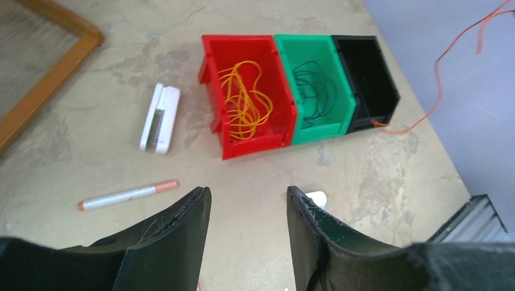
(1) State the lateral offset of the marker at (93, 203) with respect to the gripper tips.
A) left 21 centimetres B) right 21 centimetres
Solution: A)
(2) How far would the fingers have to move in a straight line to touch the red bin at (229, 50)?
A) 11 centimetres B) 18 centimetres C) 32 centimetres D) 6 centimetres
Solution: C)
(3) how far is the marker at (93, 203) in front of gripper along the direction its pointing
A) 9 centimetres B) 4 centimetres
Solution: A)
